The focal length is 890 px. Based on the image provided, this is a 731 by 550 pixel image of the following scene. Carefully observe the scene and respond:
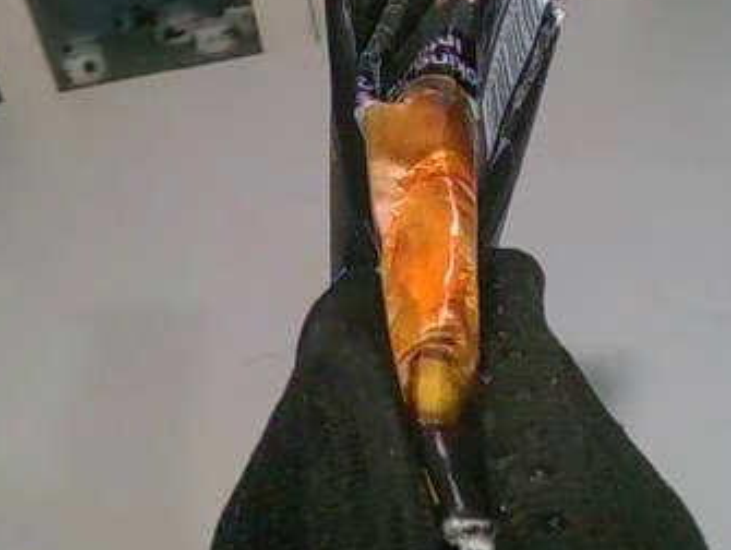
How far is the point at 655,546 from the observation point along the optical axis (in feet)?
0.21

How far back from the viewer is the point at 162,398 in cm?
27.2

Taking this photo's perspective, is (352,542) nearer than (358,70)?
Yes

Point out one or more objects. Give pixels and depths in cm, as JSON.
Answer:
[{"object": "orange-and-black wrapper", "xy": [433, 193], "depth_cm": 8.6}]

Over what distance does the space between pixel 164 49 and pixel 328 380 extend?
0.95 metres

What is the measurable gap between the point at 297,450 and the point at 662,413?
174 millimetres

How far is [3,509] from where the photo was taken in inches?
9.51

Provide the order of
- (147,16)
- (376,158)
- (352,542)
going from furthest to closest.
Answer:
(147,16) > (376,158) > (352,542)

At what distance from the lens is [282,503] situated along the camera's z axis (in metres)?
0.07

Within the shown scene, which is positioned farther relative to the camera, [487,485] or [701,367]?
[701,367]

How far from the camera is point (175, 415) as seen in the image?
26.3 cm

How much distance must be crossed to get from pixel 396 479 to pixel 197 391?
214mm

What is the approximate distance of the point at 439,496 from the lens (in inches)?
2.64

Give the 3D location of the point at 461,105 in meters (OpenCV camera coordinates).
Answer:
(0.010, -0.018, 0.094)

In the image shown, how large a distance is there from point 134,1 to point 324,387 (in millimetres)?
929

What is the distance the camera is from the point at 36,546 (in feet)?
0.74

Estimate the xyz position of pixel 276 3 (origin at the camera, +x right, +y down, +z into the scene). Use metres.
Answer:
(-0.093, -0.283, 0.914)

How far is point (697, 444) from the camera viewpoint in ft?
0.70
